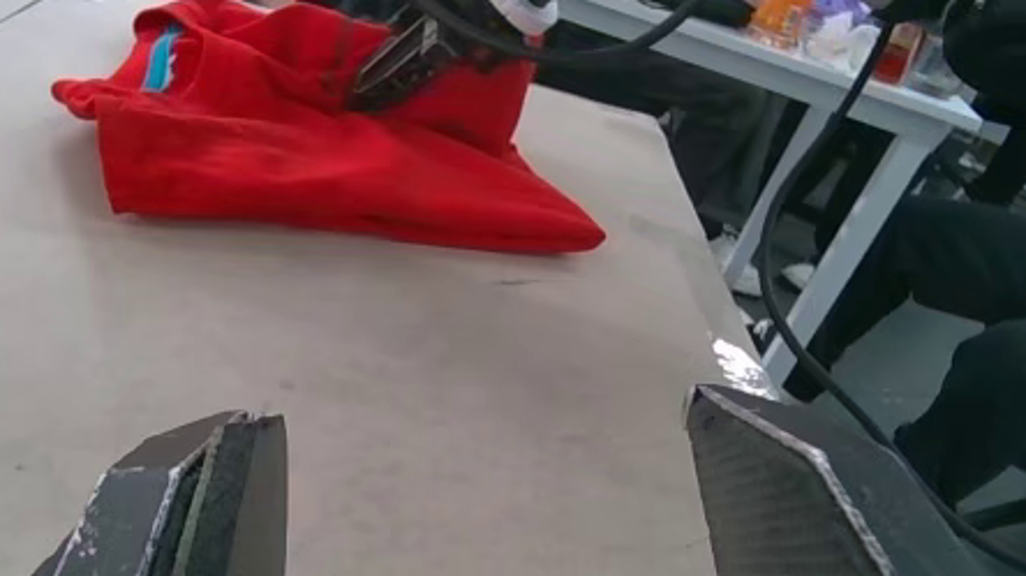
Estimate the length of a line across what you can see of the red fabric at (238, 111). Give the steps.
Real size ≈ 22.0 cm
Edges: (53, 93), (508, 139)
Apparent size = √((508 − 53)² + (139 − 93)²) = 457 px
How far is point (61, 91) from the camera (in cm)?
37.2
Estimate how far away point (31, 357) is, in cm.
26.7
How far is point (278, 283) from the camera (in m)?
0.339
